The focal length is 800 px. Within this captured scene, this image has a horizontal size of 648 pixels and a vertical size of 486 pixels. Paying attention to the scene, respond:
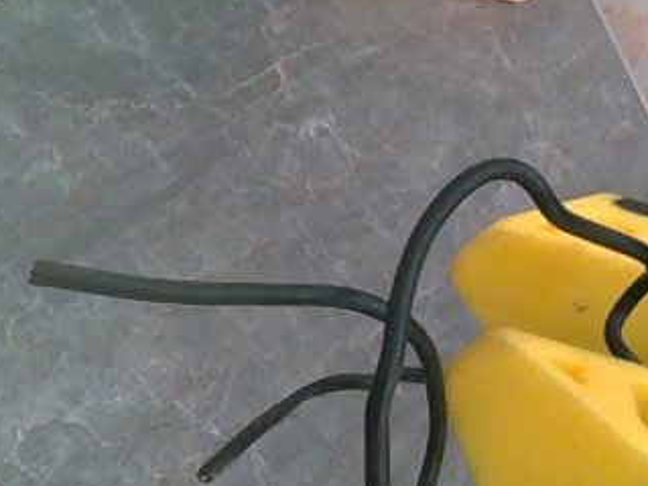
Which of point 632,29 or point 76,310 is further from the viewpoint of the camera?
point 632,29

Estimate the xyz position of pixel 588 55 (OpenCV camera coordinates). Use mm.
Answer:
(194, -137, 580)

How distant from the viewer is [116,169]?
0.946 feet

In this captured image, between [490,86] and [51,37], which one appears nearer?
[51,37]

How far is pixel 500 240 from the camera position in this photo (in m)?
0.145

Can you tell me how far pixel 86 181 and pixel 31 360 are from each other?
6.8 cm

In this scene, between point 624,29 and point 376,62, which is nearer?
point 376,62

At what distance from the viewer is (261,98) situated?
0.348 metres

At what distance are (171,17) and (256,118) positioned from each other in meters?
0.053

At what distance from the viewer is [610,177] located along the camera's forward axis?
525 millimetres

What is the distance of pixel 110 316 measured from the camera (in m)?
0.263

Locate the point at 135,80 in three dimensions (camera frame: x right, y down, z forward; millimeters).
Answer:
(-71, -61, 309)

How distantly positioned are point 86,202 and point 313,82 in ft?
0.455

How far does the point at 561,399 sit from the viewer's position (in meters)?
0.111

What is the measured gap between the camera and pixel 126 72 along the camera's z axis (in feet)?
1.014

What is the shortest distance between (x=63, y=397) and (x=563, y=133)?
1.219 feet

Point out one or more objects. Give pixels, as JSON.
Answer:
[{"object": "black cable", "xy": [415, 271]}]

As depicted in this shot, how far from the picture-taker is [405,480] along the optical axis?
30.9cm
